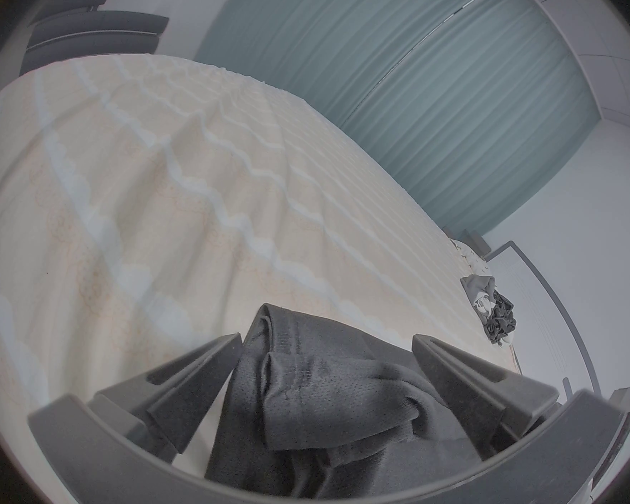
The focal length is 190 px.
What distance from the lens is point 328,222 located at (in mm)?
212

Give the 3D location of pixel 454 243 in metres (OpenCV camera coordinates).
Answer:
(1.072, -0.059, 1.206)

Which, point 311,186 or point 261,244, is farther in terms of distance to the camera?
point 311,186

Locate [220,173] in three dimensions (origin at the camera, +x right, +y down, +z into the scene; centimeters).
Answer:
(-8.6, -7.0, 14.9)

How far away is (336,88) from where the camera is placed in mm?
1129

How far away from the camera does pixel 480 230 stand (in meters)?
1.434

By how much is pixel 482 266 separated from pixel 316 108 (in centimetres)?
176.7

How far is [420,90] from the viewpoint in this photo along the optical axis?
3.157ft

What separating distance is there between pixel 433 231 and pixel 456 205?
97.3cm

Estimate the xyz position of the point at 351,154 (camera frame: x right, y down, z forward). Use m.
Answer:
(0.128, -0.354, 0.614)

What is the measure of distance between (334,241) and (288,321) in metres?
0.108

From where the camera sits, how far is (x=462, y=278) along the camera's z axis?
623 mm

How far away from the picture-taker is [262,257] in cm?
12.9

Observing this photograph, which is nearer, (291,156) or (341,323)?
(341,323)

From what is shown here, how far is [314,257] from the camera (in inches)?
6.38

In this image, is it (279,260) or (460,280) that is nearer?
(279,260)

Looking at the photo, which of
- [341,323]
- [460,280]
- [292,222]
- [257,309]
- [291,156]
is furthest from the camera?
[460,280]

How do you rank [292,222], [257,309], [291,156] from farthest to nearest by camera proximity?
[291,156] → [292,222] → [257,309]

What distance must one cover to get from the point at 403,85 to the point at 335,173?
139.1 centimetres

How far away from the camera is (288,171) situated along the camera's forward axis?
226mm

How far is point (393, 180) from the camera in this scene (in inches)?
38.67

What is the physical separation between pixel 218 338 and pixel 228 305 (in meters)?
0.020
